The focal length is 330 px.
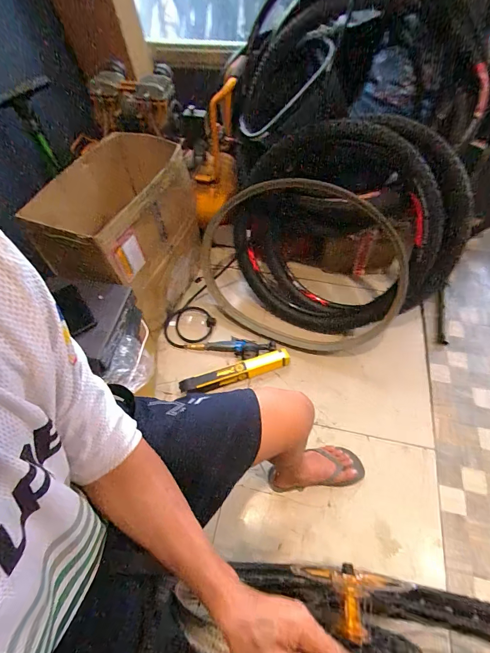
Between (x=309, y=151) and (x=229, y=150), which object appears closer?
(x=309, y=151)

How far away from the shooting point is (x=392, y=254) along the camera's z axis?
1238mm

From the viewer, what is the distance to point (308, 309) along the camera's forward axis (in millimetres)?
1221

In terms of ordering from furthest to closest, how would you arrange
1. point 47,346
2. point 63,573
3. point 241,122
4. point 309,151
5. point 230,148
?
point 230,148 → point 241,122 → point 309,151 → point 63,573 → point 47,346

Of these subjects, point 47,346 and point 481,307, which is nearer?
point 47,346

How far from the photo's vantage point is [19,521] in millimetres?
245

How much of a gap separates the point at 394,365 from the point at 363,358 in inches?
3.96

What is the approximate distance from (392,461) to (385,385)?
23.9 cm

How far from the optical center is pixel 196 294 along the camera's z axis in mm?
1315

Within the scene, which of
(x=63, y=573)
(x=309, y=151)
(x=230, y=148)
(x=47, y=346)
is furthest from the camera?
(x=230, y=148)

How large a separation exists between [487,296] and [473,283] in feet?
0.228

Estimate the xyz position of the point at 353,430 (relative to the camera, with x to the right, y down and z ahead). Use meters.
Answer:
(0.338, 0.326, 1.024)

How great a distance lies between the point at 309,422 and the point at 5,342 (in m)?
0.479

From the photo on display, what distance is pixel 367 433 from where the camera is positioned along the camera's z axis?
101.6 centimetres

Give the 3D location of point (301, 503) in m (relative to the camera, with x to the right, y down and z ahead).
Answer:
(0.160, 0.502, 0.928)

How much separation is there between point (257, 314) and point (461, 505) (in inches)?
33.57

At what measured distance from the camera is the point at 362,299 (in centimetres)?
134.8

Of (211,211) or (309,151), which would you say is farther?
(211,211)

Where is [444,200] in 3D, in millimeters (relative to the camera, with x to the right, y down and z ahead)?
(609, -384, 1001)

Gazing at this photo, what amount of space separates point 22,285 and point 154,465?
0.874 feet

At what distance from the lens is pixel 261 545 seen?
0.861 meters

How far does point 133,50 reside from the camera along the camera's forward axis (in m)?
1.156

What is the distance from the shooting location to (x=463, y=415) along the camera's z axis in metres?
1.047
